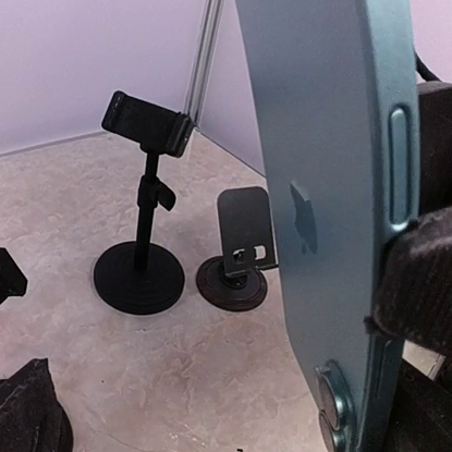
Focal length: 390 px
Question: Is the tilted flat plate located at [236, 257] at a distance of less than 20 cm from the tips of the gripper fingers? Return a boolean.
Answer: False

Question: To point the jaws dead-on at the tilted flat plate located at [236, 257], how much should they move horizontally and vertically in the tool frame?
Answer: Right by 3.3 cm, down by 17.2 cm

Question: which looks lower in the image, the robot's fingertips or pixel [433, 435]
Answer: Pixel [433, 435]

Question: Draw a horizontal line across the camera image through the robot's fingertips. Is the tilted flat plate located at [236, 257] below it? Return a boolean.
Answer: False

